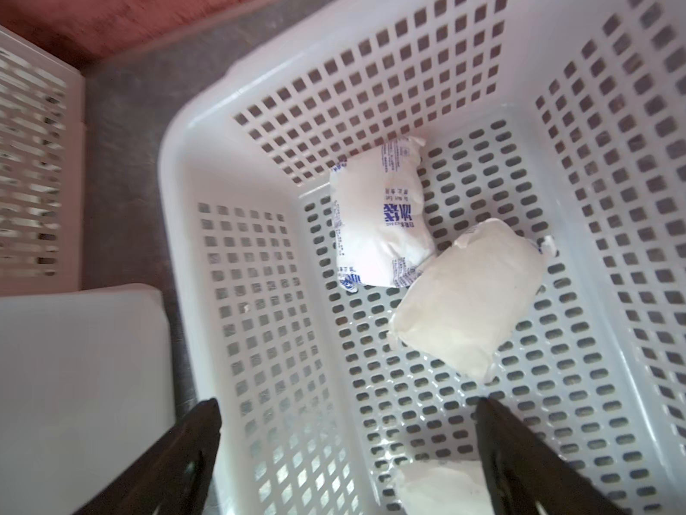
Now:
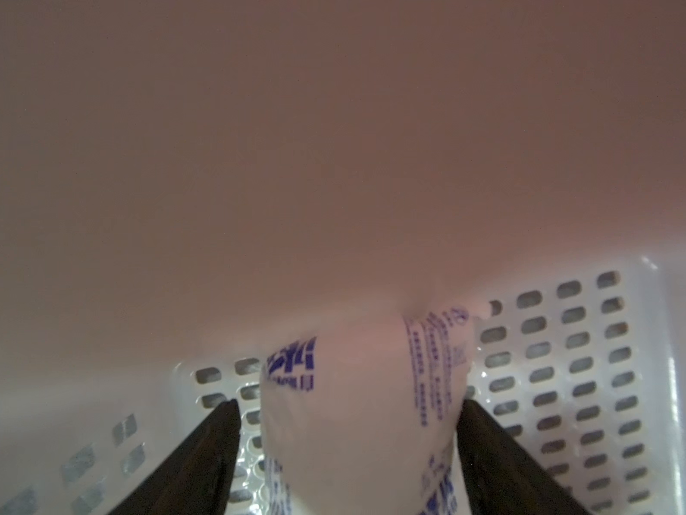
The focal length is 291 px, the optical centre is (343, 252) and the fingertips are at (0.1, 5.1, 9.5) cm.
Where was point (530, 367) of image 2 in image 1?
[460, 176]
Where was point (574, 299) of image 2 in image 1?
[480, 138]
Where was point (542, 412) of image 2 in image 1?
[473, 199]
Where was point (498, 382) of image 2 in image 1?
[445, 187]
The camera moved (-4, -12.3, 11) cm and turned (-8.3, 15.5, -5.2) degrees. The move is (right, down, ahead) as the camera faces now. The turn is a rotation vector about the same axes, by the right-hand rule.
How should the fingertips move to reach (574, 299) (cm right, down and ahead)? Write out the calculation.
In image 1: (480, 138)
Lens distortion: small, but non-square pixels can throw off triangulation
Depth by eye ≈ 11.6 cm
Right of the camera = (x - centre x) × depth / focal length = (574 - 343) × 11.6 / 291 = 9.2 cm
Down from the camera = (y - centre y) × depth / focal length = (299 - 252) × 11.6 / 291 = 1.9 cm
Offset = (right, down, depth) - fingertips = (9.2, 1.9, 11.6) - (0.1, 5.1, 9.5) = (9.1, -3.2, 2.1) cm
If I closed now, would that point be between the fingertips? no
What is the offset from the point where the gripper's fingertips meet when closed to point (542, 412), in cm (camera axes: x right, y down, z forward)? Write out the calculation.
In image 1: (473, 199)
Lens distortion: small
With the camera's turn undone = (473, 199) rotated by (8.3, -15.5, 5.2) degrees = (395, 168)
Disparity in y = 168 - 412 = -244 px
Pixels from centre = 168 - 252 = -84 px
Depth = (focal length × move down - pixels from centre × move ahead) / disparity = (291 × (-12.3) - (-84) × 11) / (-244) = (-3579.3 - (-924)) / (-244) = -2655.3 / (-244) = 10.9 cm
Right of the camera ≈ 7.5 cm
Down from the camera ≈ 5.6 cm
Offset = (right, down, depth) - fingertips = (7.5, 5.6, 10.9) - (0.1, 5.1, 9.5) = (7.4, 0.5, 1.4) cm
If I closed now, would that point be between the fingertips? no
